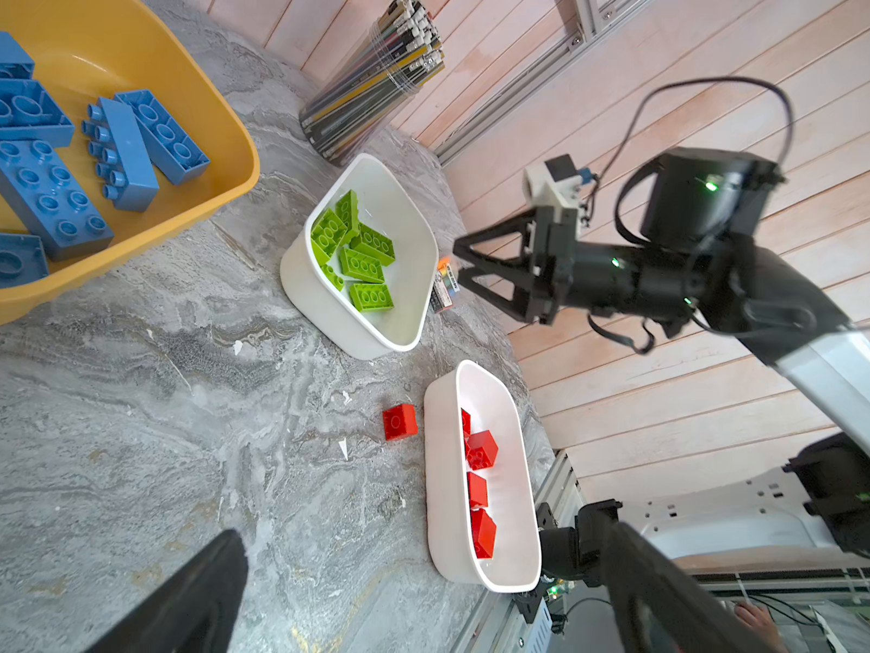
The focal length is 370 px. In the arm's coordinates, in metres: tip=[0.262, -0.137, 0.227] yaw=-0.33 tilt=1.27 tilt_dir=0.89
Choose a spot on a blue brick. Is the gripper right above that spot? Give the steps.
Blue brick: at (23, 166)
Going straight down, the gripper lands at: (139, 598)
Error right in the image: about -0.150 m
Error up in the image: about 0.195 m
Image right, in the arm's axes = (cos(yaw), sin(yaw)) = (cos(-0.33), sin(-0.33)) = (0.946, -0.324)
Image up, in the arm's axes = (-sin(yaw), cos(yaw)) = (0.324, 0.946)
Move = error right * image right + error up * image up = -0.150 * (0.946, -0.324) + 0.195 * (0.324, 0.946) = (-0.079, 0.233) m
Target = tip + move = (0.262, -0.137) + (-0.079, 0.233) = (0.183, 0.096) m
Distance to move = sqrt((-0.079)^2 + 0.233^2) = 0.246 m
Lined up (within 0.02 m)? 0.246 >= 0.02, so no
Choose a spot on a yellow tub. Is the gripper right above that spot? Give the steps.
Yellow tub: at (103, 48)
Going straight down, the gripper lands at: (139, 598)
Error right in the image: about -0.169 m
Error up in the image: about 0.326 m
Image right, in the arm's axes = (cos(yaw), sin(yaw)) = (cos(-0.33), sin(-0.33)) = (0.946, -0.324)
Image up, in the arm's axes = (-sin(yaw), cos(yaw)) = (0.324, 0.946)
Move = error right * image right + error up * image up = -0.169 * (0.946, -0.324) + 0.326 * (0.324, 0.946) = (-0.054, 0.363) m
Target = tip + move = (0.262, -0.137) + (-0.054, 0.363) = (0.208, 0.226) m
Distance to move = sqrt((-0.054)^2 + 0.363^2) = 0.367 m
Lined up (within 0.02 m)? 0.367 >= 0.02, so no
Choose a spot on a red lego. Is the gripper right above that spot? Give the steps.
Red lego: at (399, 418)
Going straight down, the gripper lands at: (139, 598)
Error right in the image: about 0.183 m
Error up in the image: about 0.161 m
Image right, in the arm's axes = (cos(yaw), sin(yaw)) = (cos(-0.33), sin(-0.33)) = (0.946, -0.324)
Image up, in the arm's axes = (-sin(yaw), cos(yaw)) = (0.324, 0.946)
Move = error right * image right + error up * image up = 0.183 * (0.946, -0.324) + 0.161 * (0.324, 0.946) = (0.225, 0.093) m
Target = tip + move = (0.262, -0.137) + (0.225, 0.093) = (0.487, -0.044) m
Distance to move = sqrt(0.225^2 + 0.093^2) = 0.243 m
Lined up (within 0.02 m)? 0.243 >= 0.02, so no
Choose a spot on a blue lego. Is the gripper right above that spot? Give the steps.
Blue lego: at (110, 128)
Going straight down, the gripper lands at: (139, 598)
Error right in the image: about -0.132 m
Error up in the image: about 0.247 m
Image right, in the arm's axes = (cos(yaw), sin(yaw)) = (cos(-0.33), sin(-0.33)) = (0.946, -0.324)
Image up, in the arm's axes = (-sin(yaw), cos(yaw)) = (0.324, 0.946)
Move = error right * image right + error up * image up = -0.132 * (0.946, -0.324) + 0.247 * (0.324, 0.946) = (-0.045, 0.276) m
Target = tip + move = (0.262, -0.137) + (-0.045, 0.276) = (0.217, 0.139) m
Distance to move = sqrt((-0.045)^2 + 0.276^2) = 0.280 m
Lined up (within 0.02 m)? 0.280 >= 0.02, so no
